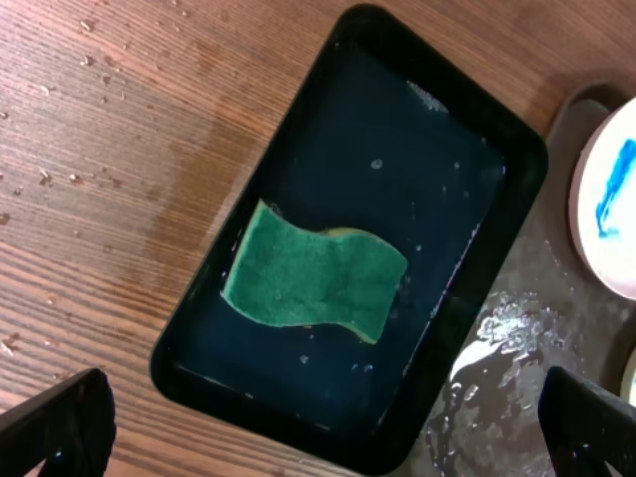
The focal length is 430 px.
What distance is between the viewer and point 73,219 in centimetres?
26.3

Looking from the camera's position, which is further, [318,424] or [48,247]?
[318,424]

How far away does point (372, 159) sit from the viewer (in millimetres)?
312

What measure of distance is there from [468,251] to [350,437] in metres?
0.169

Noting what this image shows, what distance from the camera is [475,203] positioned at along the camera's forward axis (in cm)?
33.7

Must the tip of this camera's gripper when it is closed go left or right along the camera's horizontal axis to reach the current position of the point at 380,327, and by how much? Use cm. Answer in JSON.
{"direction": "right", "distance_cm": 4.2}

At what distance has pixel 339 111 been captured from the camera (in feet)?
0.992

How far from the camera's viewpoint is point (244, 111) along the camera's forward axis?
28.6 centimetres

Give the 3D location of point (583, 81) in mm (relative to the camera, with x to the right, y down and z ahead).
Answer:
(229, -135, 362)

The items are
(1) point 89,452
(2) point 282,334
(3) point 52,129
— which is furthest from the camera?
(2) point 282,334

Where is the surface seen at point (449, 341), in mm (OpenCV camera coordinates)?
(100, 78, 322)

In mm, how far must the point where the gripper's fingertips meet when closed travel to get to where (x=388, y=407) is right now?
257

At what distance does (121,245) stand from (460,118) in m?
0.258

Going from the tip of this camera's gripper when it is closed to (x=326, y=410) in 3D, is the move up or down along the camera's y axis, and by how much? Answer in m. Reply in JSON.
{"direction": "down", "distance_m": 0.092}

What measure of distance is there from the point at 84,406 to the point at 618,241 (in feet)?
1.421

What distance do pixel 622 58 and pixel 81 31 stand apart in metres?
0.430

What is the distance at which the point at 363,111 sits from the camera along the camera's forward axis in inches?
12.10

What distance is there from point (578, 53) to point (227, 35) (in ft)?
0.964

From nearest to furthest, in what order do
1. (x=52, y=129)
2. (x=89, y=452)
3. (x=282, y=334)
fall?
(x=89, y=452) → (x=52, y=129) → (x=282, y=334)

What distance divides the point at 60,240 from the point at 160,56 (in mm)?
129

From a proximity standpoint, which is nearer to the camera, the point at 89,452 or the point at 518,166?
the point at 89,452

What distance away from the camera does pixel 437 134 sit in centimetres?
32.4

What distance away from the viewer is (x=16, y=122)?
9.90 inches

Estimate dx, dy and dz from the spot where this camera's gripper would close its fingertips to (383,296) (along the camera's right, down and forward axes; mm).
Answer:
(43, 5, 193)

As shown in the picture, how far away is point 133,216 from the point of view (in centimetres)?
27.1

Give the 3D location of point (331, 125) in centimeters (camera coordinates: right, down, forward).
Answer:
(1.0, -7.9, 30.2)
